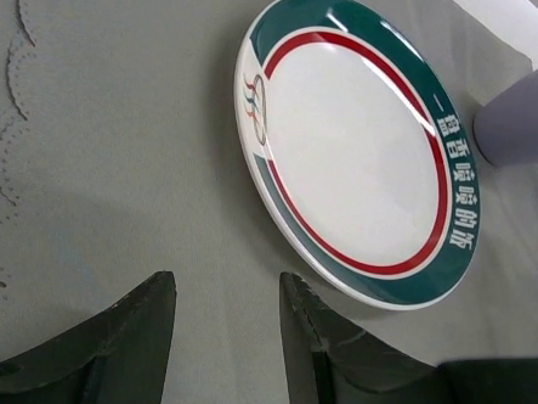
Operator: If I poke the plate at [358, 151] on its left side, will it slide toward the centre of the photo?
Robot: no
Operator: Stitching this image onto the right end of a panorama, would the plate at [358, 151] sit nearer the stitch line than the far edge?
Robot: no
